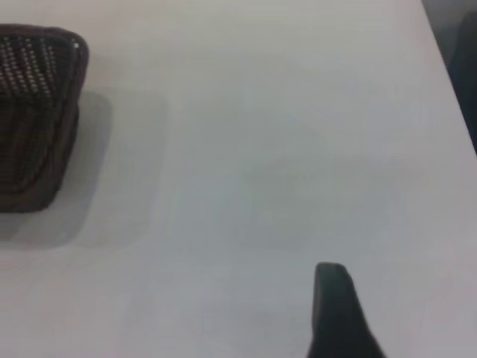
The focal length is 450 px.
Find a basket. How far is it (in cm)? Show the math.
Position in the image: (43, 60)
Edges: (44, 27), (44, 207)
Size in the image = 207 - 27 = 180 px
Real size ≈ 17.7 cm
Depth = focal length · real size / size in the image = 450 · 17.7 / 180 = 44.2 cm
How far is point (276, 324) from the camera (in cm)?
41.5
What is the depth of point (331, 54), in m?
0.592
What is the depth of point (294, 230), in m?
0.463
